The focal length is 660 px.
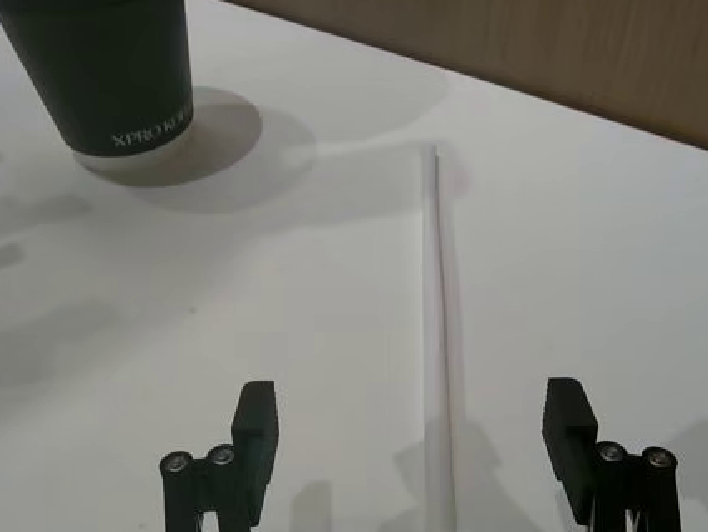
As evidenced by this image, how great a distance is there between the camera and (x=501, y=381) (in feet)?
0.77

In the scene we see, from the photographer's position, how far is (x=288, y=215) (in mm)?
299

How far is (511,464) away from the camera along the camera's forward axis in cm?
21.1

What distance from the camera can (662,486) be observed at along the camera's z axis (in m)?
0.14

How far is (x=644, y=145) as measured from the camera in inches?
13.13

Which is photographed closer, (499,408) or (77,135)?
(499,408)

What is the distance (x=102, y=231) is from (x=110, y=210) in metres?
0.01

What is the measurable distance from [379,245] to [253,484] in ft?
0.49

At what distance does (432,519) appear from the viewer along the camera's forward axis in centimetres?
19.8

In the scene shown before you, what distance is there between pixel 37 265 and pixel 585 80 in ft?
0.95

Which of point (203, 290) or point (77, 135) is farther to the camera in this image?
point (77, 135)

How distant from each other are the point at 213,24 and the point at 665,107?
295 mm

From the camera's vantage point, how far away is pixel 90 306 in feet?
0.86

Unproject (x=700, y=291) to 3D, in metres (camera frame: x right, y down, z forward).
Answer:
(0.141, 0.010, 0.262)

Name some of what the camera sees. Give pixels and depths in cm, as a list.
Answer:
- straw (434, 290): 26.4 cm

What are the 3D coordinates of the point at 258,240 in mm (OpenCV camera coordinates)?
(-41, -11, 287)

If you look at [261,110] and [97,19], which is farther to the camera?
[261,110]

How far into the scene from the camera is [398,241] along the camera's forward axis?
0.28 meters
